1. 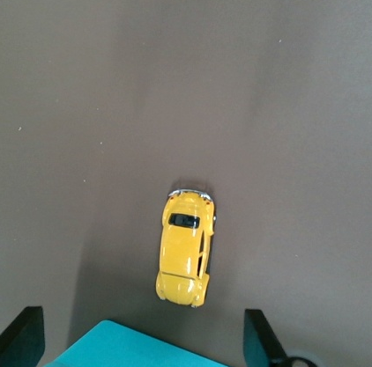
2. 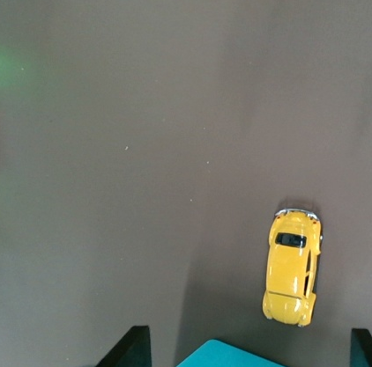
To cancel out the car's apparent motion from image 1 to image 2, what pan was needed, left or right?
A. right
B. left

A

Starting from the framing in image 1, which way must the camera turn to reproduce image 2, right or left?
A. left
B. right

A

